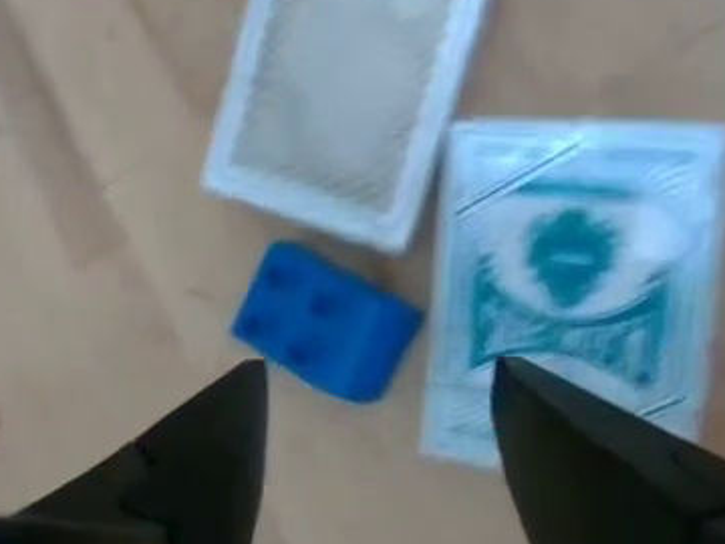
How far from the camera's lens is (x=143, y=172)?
22.0 centimetres

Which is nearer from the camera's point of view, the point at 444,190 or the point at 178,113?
the point at 444,190

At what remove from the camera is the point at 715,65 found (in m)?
0.170

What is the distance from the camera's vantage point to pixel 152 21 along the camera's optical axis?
21.5cm

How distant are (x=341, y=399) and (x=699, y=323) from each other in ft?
0.333

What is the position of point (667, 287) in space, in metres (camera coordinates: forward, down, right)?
(0.159, 0.004, 0.072)

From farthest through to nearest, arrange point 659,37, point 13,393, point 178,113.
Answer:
point 13,393 > point 178,113 > point 659,37

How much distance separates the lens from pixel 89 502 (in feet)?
0.191

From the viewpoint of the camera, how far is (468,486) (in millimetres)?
195

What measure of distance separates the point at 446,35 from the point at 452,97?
0.64 inches

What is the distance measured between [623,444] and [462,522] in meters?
0.134

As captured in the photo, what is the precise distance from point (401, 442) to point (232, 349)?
6.3 cm

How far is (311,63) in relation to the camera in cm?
18.1

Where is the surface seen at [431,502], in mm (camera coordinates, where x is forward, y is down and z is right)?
(199, 70, 21)

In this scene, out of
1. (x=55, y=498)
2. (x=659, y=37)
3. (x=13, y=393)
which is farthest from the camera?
(x=13, y=393)

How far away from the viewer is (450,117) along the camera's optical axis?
0.174 m

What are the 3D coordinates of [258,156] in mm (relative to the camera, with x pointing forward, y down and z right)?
(187, -34, -30)

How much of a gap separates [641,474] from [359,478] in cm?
14.8

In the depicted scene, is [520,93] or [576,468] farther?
[520,93]

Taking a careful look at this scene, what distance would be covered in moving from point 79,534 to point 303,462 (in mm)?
175

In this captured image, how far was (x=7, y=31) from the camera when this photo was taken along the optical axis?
0.765 feet

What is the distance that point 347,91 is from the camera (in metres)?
0.179

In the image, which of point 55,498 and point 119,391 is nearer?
point 55,498
